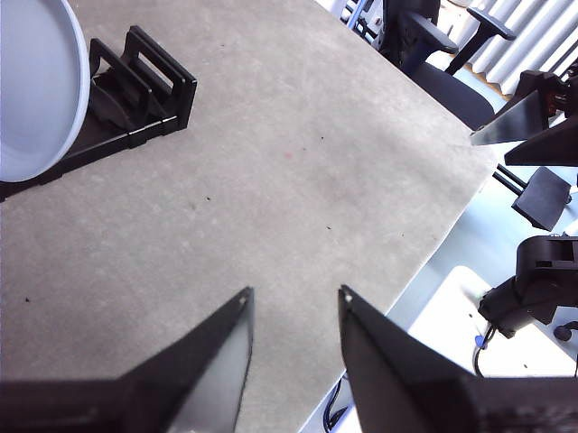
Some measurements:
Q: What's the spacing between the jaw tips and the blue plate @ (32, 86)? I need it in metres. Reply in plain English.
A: Measured from the fingertips, the blue plate @ (32, 86) is 0.397 metres away.
